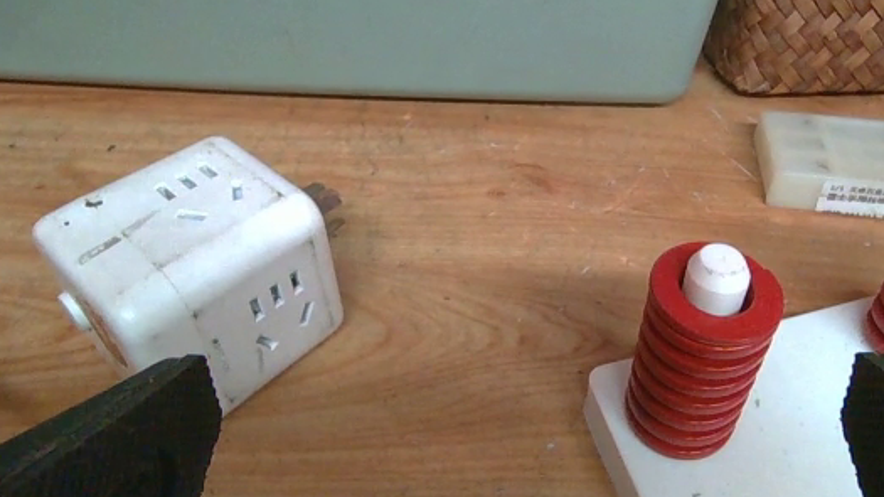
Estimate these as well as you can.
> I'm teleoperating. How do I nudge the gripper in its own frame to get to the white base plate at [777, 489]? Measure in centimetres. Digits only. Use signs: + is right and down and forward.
(6.2, 7.3, 4.0)
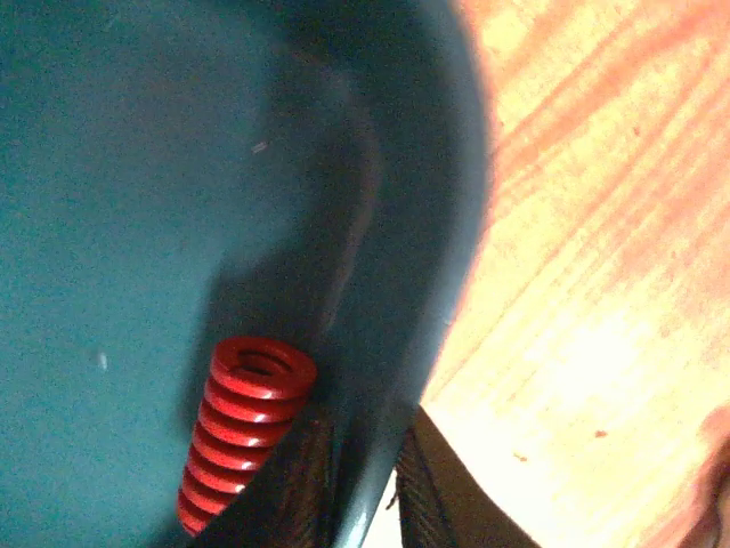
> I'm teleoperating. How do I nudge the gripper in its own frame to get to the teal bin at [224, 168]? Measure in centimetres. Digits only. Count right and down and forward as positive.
(-4.3, -4.1, 6.0)
